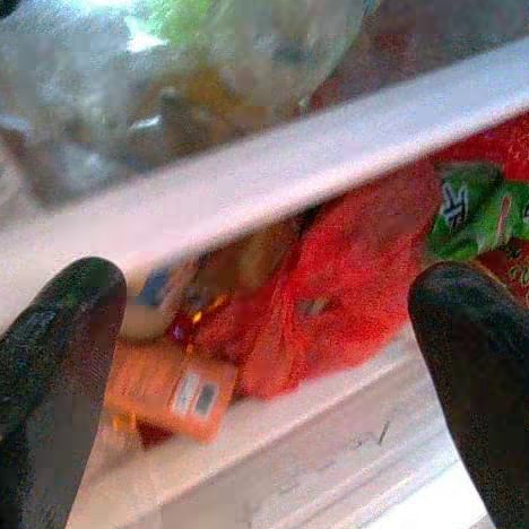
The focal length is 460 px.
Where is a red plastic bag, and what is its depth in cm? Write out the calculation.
Location: (331, 308)
Edges: (241, 382), (440, 195)
Apparent size = sqrt((440 - 241)^2 + (382 - 195)^2) = 273 px
Physical size ≈ 17.6 cm
Depth = focal length * physical size / apparent size = 460 * 17.6 / 273 = 29.7 cm
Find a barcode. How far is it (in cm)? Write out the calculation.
Location: (206, 399)
Edges: (200, 417), (211, 383)
Apparent size = sqrt((211 - 200)^2 + (417 - 383)^2) = 36 px
Physical size ≈ 2.2 cm
Depth = focal length * physical size / apparent size = 460 * 2.2 / 36 = 28.1 cm
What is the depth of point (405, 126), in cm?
16.2
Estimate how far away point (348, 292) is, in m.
0.289
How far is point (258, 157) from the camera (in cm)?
15.0
